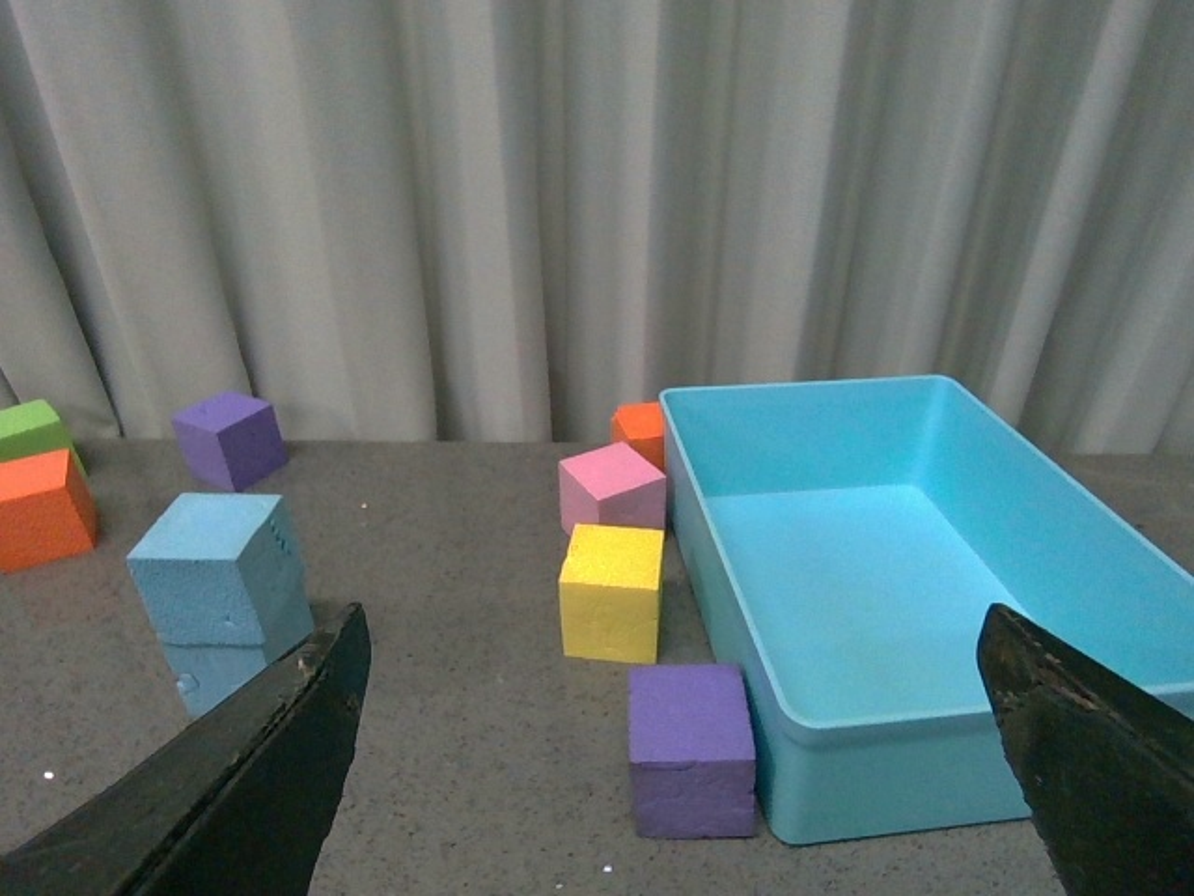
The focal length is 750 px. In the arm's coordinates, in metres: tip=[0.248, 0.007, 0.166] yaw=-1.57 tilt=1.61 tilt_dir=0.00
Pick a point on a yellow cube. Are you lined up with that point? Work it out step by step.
Yellow cube: at (610, 577)
Going straight down, the gripper lands: below the picture
Error right in the picture: about -0.007 m
Error up in the picture: about 0.277 m
Picture right, in the arm's axes = (cos(yaw), sin(yaw)) = (cos(-1.57), sin(-1.57)) = (0.001, -1.000)
Picture up, in the arm's axes = (-sin(yaw), cos(yaw)) = (1.000, 0.001)
Move = error right * picture right + error up * picture up = -0.007 * (0.001, -1.000) + 0.277 * (1.000, 0.001) = (0.277, 0.007) m
New position = tip + move = (0.248, 0.007) + (0.277, 0.007) = (0.525, 0.014) m
Distance to move = sqrt(0.277^2 + 0.007^2) = 0.277 m
Lined up (within 0.02 m)? 0.277 >= 0.02, so no
